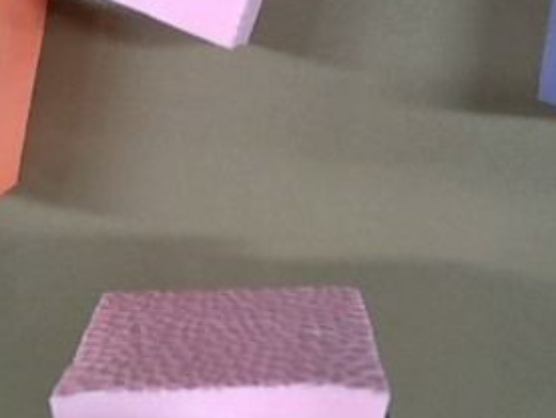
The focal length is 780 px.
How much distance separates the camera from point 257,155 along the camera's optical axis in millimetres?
240

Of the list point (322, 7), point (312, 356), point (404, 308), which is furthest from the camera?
point (404, 308)

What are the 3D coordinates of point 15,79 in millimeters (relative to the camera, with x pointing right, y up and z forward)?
(-74, 37, 217)

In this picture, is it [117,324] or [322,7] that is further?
[322,7]

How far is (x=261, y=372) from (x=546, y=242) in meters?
0.140

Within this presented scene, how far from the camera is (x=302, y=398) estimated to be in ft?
0.438

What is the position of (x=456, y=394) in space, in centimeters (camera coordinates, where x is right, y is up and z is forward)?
(5.9, -6.1, 25.9)

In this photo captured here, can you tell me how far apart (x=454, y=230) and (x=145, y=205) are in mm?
97

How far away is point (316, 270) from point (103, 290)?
69 mm

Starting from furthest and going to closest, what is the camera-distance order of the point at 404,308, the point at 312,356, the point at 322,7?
1. the point at 404,308
2. the point at 322,7
3. the point at 312,356

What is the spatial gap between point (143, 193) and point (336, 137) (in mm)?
62

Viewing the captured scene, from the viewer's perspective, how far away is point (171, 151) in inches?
9.46

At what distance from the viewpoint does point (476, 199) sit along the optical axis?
24.3 cm

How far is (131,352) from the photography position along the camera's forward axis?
14.6 centimetres

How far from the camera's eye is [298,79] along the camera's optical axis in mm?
235

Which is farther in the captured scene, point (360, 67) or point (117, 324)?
point (360, 67)

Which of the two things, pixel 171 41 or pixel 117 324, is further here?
pixel 171 41

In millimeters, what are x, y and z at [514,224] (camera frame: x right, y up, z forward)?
(74, -5, 245)

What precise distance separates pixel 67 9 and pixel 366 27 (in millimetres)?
90

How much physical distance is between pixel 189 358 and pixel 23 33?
0.117 metres

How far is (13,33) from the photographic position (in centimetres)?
20.6

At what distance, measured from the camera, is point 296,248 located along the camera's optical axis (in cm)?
24.7

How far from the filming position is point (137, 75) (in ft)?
0.770
